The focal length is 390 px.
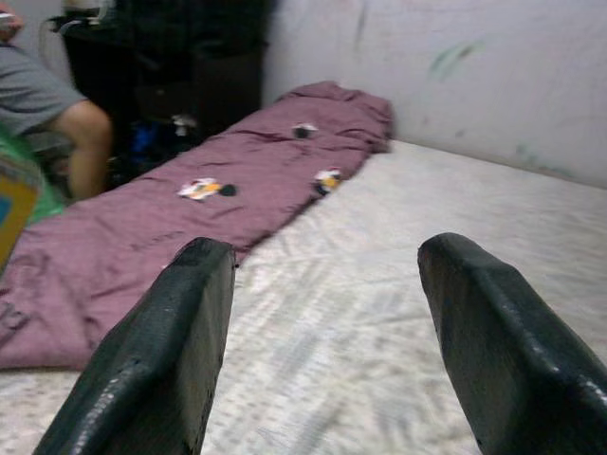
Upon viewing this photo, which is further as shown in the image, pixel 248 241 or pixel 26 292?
pixel 248 241

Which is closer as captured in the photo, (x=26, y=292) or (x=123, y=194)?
(x=26, y=292)

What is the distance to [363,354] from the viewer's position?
565mm

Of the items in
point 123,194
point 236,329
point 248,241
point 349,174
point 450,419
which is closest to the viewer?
point 450,419

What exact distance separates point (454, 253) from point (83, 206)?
3.096 feet

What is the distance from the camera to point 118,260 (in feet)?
2.298

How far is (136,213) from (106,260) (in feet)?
0.548

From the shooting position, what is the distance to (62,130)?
111.3 cm

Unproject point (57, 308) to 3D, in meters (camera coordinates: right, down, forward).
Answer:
(-0.356, 0.121, 0.554)

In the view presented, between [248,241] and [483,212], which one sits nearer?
[248,241]

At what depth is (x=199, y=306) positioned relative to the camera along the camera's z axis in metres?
0.068

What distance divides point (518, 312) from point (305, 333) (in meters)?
0.554

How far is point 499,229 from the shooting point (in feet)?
2.856

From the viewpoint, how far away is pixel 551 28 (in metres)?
1.012

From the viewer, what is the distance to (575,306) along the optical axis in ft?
2.198

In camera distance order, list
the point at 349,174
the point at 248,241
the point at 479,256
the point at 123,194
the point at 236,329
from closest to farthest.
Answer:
the point at 479,256, the point at 236,329, the point at 248,241, the point at 123,194, the point at 349,174

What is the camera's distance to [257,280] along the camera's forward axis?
0.698 meters

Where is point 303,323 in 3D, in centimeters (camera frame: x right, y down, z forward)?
(-0.4, 15.7, 61.2)

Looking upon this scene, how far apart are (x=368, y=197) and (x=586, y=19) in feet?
2.291

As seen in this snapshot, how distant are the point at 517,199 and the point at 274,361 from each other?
78.3 cm

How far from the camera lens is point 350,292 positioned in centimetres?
67.6

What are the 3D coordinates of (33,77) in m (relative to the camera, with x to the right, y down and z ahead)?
(-0.739, -0.401, 1.049)

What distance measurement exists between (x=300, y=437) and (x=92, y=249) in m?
0.518
